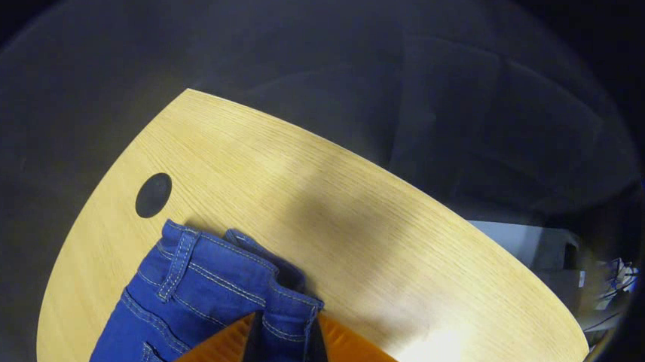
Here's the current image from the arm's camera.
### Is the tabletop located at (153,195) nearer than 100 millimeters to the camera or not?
No

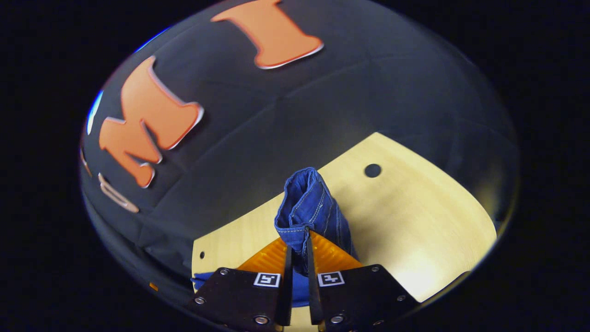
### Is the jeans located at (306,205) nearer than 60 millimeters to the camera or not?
No

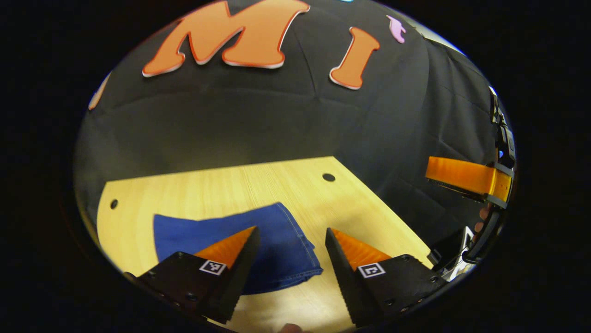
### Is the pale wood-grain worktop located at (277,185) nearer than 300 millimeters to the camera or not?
No

